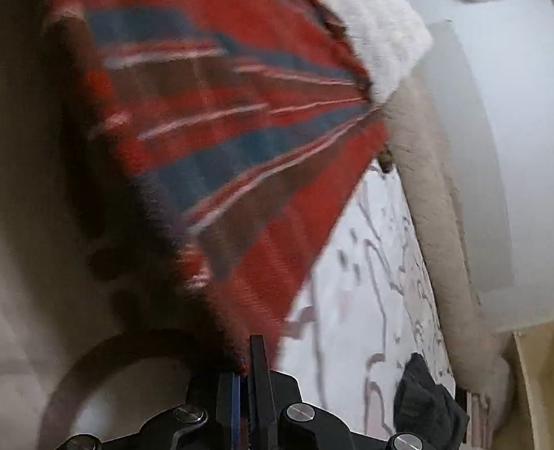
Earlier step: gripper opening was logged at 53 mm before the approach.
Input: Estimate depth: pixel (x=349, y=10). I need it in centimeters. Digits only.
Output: 79.1
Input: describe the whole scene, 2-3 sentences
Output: A striped red, blue and brown cloth runs from the top left down toward the gripper, over a white sheet with a vine-like pattern. A long beige padded shape runs along the right side, with a fluffy white item near the top. A dark crumpled item sits at the lower right, and the gripper shows at the bottom edge.
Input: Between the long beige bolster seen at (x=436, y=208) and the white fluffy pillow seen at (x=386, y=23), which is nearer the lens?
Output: white fluffy pillow
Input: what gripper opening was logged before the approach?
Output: 53 mm
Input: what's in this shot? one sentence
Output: A red, blue and brown striped cloth lies across a pale patterned sheet, with the gripper at the bottom edge.
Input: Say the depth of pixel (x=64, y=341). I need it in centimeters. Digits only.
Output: 10.7
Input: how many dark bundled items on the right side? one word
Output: One
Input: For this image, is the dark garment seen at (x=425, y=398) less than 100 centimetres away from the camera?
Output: Yep
